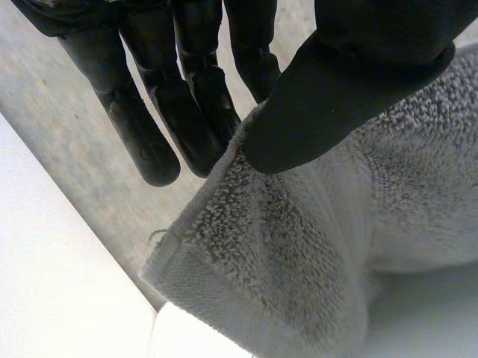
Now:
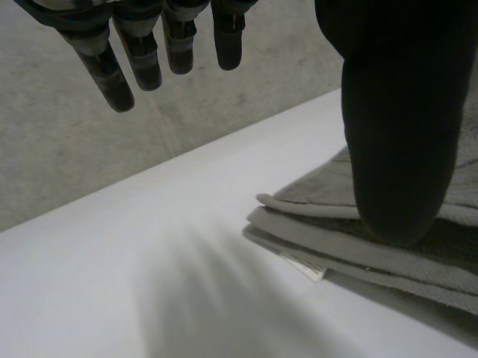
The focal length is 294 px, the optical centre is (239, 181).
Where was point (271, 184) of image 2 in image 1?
out of view
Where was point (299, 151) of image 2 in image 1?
out of view
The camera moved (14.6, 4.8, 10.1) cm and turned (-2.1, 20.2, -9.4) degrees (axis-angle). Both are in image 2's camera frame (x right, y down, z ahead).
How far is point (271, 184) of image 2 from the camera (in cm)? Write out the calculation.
In image 1: out of view, so can't triangulate
Depth by eye ≈ 40.5 cm
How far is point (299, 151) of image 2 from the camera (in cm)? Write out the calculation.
In image 1: out of view, so can't triangulate
Depth by eye ≈ 48.7 cm
